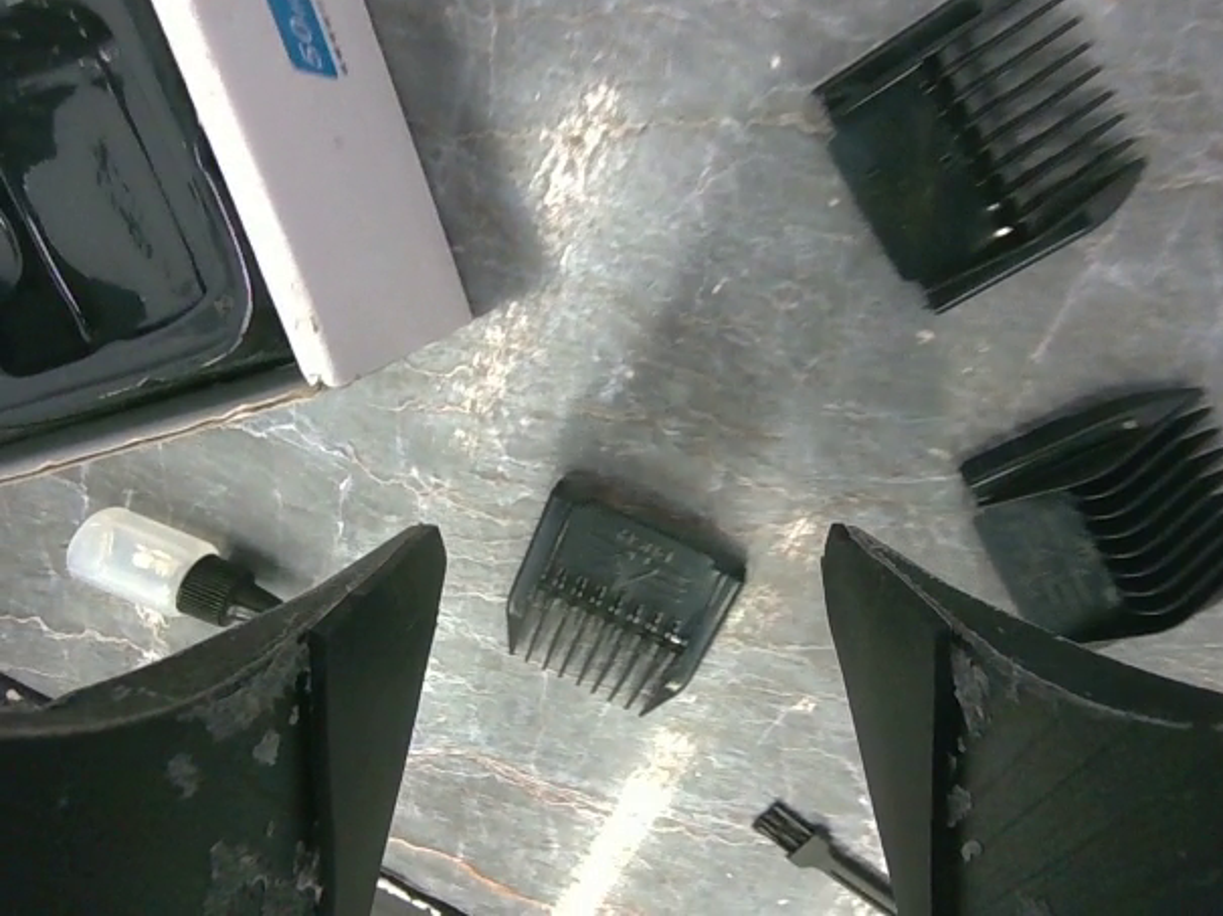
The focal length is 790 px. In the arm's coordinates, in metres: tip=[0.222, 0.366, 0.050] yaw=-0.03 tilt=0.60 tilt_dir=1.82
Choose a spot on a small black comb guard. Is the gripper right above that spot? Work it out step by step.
Small black comb guard: pixel (627, 589)
Going straight down, the gripper lands at: (664, 475)
Error right in the image ≈ -0.007 m
Error up in the image ≈ -0.025 m
Image right, in the arm's axes = (cos(yaw), sin(yaw)) = (cos(-0.03), sin(-0.03)) = (1.000, -0.030)
Image up, in the arm's axes = (-sin(yaw), cos(yaw)) = (0.030, 1.000)
Move = error right × image right + error up × image up = -0.007 × (1.000, -0.030) + (-0.025) × (0.030, 1.000) = (-0.008, -0.025) m
New position = tip + move = (0.222, 0.366) + (-0.008, -0.025) = (0.214, 0.341) m
Length of the move = √((-0.008)² + (-0.025)²) = 0.026 m
Lined up (within 0.02 m)? 0.026 ≥ 0.02, so no
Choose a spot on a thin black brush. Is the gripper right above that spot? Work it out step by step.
Thin black brush: pixel (811, 848)
Going straight down, the gripper lands at: (664, 475)
Error right in the image ≈ 0.039 m
Error up in the image ≈ -0.104 m
Image right, in the arm's axes = (cos(yaw), sin(yaw)) = (cos(-0.03), sin(-0.03)) = (1.000, -0.030)
Image up, in the arm's axes = (-sin(yaw), cos(yaw)) = (0.030, 1.000)
Move = error right × image right + error up × image up = 0.039 × (1.000, -0.030) + (-0.104) × (0.030, 1.000) = (0.036, -0.105) m
New position = tip + move = (0.222, 0.366) + (0.036, -0.105) = (0.258, 0.261) m
Length of the move = √(0.036² + (-0.105)²) = 0.111 m
Lined up (within 0.02 m)? 0.111 ≥ 0.02, so no
